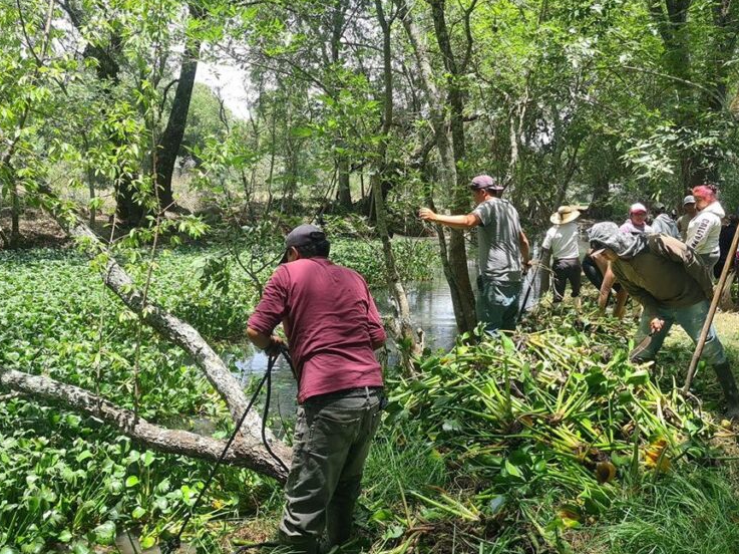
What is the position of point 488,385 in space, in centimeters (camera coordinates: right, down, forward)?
(92, 83, 461)

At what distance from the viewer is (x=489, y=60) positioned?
7552 mm

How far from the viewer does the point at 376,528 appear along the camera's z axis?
384 cm

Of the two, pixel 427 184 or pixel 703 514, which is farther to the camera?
pixel 427 184

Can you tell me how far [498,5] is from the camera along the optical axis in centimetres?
793

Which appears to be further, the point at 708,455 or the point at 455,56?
the point at 455,56

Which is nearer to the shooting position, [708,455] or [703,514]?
[703,514]

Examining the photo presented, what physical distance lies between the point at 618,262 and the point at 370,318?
2.37 m

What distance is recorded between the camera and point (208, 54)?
5923mm

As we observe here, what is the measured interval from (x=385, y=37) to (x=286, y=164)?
8.45ft

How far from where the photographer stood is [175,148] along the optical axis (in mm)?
19453

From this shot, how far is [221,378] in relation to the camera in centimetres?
485

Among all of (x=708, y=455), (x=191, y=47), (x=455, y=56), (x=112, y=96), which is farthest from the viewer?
(x=112, y=96)

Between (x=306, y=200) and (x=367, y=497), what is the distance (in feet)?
37.6

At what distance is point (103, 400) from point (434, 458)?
2470 mm

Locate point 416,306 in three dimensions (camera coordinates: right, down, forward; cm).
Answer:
(100, 61, 1262)

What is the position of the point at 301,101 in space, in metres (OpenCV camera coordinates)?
(-0.75, -1.93, 6.59)

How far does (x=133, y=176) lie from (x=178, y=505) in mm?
2479

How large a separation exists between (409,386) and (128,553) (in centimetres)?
238

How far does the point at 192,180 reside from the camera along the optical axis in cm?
488

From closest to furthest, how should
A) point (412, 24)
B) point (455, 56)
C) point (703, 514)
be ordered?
1. point (703, 514)
2. point (412, 24)
3. point (455, 56)

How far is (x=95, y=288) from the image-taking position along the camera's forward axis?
31.4 feet

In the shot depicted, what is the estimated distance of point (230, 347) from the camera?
30.2ft
